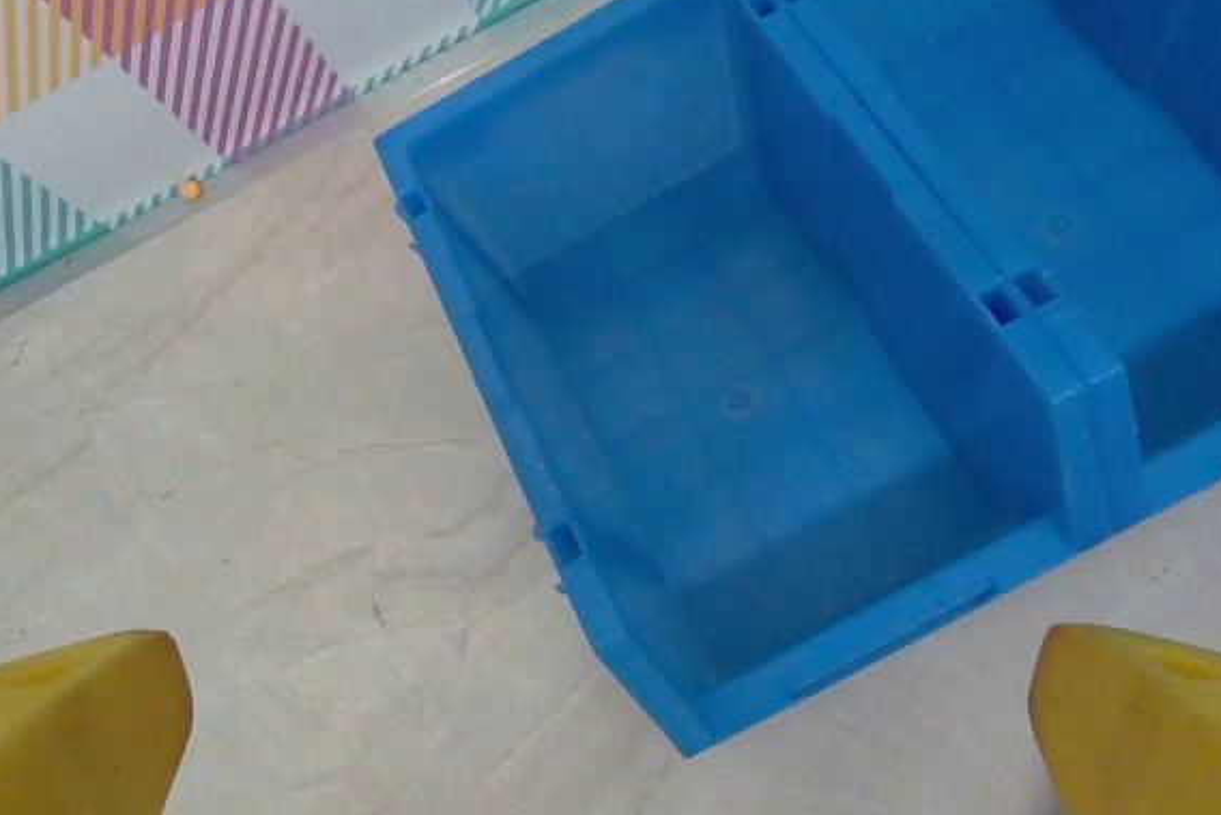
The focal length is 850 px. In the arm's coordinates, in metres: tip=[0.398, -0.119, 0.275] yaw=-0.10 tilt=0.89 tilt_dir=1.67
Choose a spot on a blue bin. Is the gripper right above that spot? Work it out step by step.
Blue bin: at (796, 429)
Where the gripper would land: (753, 706)
Error right in the picture ~ 0.021 m
Error up in the picture ~ 0.107 m
Picture right, in the arm's axes = (cos(yaw), sin(yaw)) = (cos(-0.10), sin(-0.10)) = (0.995, -0.100)
Picture up, in the arm's axes = (-sin(yaw), cos(yaw)) = (0.100, 0.995)
Move = error right * picture right + error up * picture up = 0.021 * (0.995, -0.100) + 0.107 * (0.100, 0.995) = (0.032, 0.104) m
New position = tip + move = (0.398, -0.119) + (0.032, 0.104) = (0.430, -0.015) m
Length of the move = sqrt(0.032**2 + 0.104**2) = 0.109 m
Lined up (within 0.02 m)? 0.109 >= 0.02, so no
